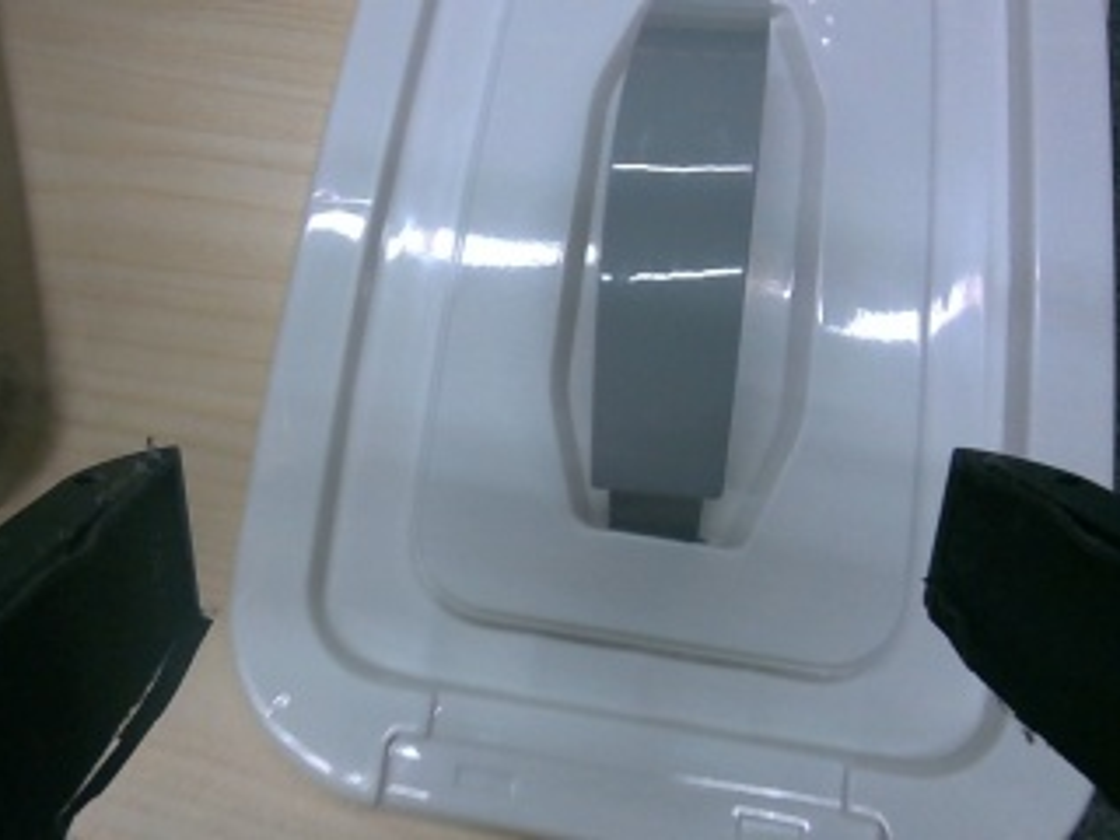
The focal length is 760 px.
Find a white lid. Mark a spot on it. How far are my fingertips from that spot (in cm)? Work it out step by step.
Where the fingertips would meet: at (551, 477), depth ≈ 11.2 cm
White lid: at (873, 579), depth ≈ 14.9 cm
Ahead = object depth - fingertip depth = 14.9 - 11.2 = 3.7 cm
Right of the fingertips ≈ 6.6 cm
Down from the fingertips ≈ 2.3 cm
Distance = sqrt(ahead^2 + right^2 + down^2) = sqrt(3.7^2 + 6.6^2 + 2.3^2) = 7.9 cm
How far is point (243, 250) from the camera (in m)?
0.180
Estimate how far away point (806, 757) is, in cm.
14.3
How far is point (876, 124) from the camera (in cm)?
17.2
